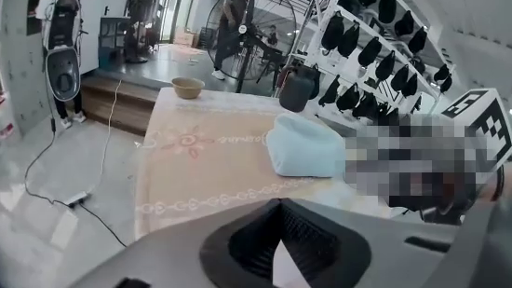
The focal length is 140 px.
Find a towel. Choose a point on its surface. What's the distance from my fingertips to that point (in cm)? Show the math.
Where the fingertips would meet: at (287, 193), depth ≈ 11.0 cm
Towel: at (304, 146), depth ≈ 31.2 cm
Forward = object depth - fingertip depth = 31.2 - 11.0 = 20.2 cm
Right of the fingertips ≈ 5.4 cm
Down from the fingertips ≈ -1.2 cm
Straight-line distance = √(forward² + right² + down²) = √(20.2² + 5.4² + (-1.2)²) = 20.9 cm
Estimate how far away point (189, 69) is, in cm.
225.5
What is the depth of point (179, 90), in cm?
40.0
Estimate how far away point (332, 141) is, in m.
0.35
